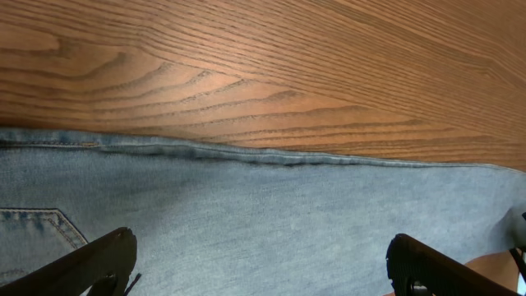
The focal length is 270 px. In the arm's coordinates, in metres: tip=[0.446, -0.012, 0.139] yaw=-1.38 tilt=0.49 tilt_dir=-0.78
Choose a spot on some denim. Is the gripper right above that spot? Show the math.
Denim: pixel (265, 222)
Going straight down, the gripper lands at: (192, 157)
Error right in the image ≈ 0.070 m
Error up in the image ≈ -0.072 m
Image right, in the arm's axes = (cos(yaw), sin(yaw)) = (cos(-1.38), sin(-1.38)) = (0.190, -0.982)
Image up, in the arm's axes = (-sin(yaw), cos(yaw)) = (0.982, 0.190)
Move = error right × image right + error up × image up = 0.070 × (0.190, -0.982) + (-0.072) × (0.982, 0.190) = (-0.057, -0.082) m
New position = tip + move = (0.446, -0.012) + (-0.057, -0.082) = (0.389, -0.094) m
Distance to move = √((-0.057)² + (-0.082)²) = 0.100 m
Lined up (within 0.02 m)? 0.100 ≥ 0.02, so no
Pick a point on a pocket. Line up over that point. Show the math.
Pocket: pixel (41, 237)
Going straight down, the gripper lands at: (192, 157)
Error right in the image ≈ -0.112 m
Error up in the image ≈ -0.051 m
Image right, in the arm's axes = (cos(yaw), sin(yaw)) = (cos(-1.38), sin(-1.38)) = (0.190, -0.982)
Image up, in the arm's axes = (-sin(yaw), cos(yaw)) = (0.982, 0.190)
Move = error right × image right + error up × image up = -0.112 × (0.190, -0.982) + (-0.051) × (0.982, 0.190) = (-0.071, 0.100) m
New position = tip + move = (0.446, -0.012) + (-0.071, 0.100) = (0.375, 0.088) m
Distance to move = √((-0.071)² + 0.100²) = 0.123 m
Lined up before the move (within 0.02 m)? 0.123 ≥ 0.02, so no
